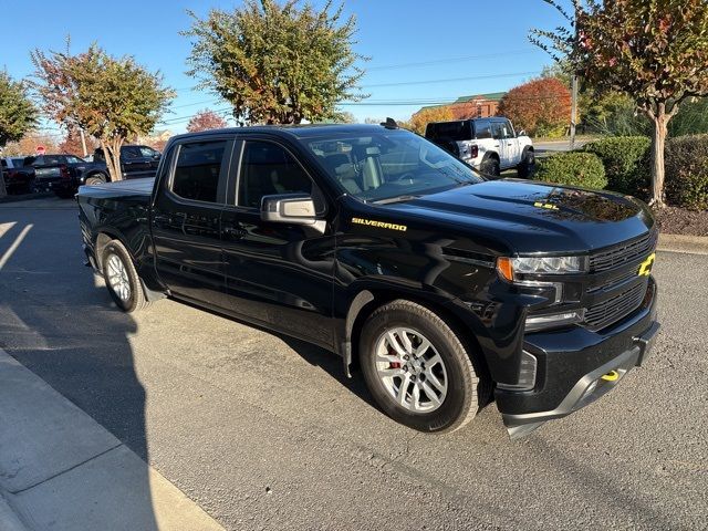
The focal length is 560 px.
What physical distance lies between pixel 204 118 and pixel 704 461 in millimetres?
78377

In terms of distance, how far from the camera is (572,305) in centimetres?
278

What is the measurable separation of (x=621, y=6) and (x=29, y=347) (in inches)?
313

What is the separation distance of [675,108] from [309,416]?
7.49 meters

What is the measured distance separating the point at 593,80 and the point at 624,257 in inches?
243

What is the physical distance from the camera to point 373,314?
3311mm

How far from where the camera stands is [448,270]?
2.89 metres

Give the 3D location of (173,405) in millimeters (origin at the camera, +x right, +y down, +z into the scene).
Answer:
(-1233, 954, 3811)

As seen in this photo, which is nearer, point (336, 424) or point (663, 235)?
point (336, 424)

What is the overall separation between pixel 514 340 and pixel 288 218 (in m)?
1.54

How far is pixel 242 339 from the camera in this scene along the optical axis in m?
4.92

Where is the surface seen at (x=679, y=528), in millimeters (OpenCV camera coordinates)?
(1416, 1142, 2430)

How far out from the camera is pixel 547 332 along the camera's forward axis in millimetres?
2760

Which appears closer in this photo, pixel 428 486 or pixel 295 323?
pixel 428 486

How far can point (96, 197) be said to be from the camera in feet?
19.4

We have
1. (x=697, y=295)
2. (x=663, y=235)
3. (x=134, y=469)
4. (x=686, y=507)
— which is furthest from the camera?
(x=663, y=235)

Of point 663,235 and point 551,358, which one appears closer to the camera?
point 551,358

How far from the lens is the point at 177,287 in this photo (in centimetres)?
497

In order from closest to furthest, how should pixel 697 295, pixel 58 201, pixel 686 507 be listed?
1. pixel 686 507
2. pixel 697 295
3. pixel 58 201

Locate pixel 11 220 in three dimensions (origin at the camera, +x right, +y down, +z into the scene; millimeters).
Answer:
(-9307, -1218, 15195)

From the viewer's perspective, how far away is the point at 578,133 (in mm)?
42531

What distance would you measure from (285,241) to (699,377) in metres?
2.89

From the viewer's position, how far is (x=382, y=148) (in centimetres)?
414
